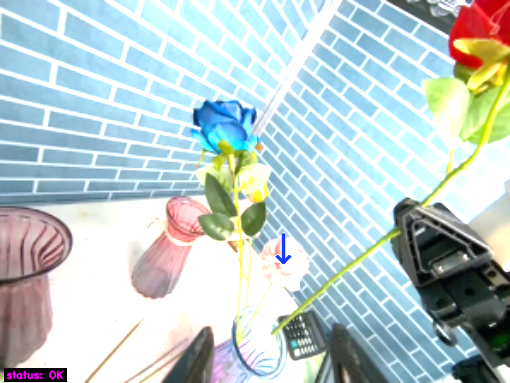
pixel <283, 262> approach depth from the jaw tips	17.8 centimeters
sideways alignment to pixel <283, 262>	right by 2.0 centimeters
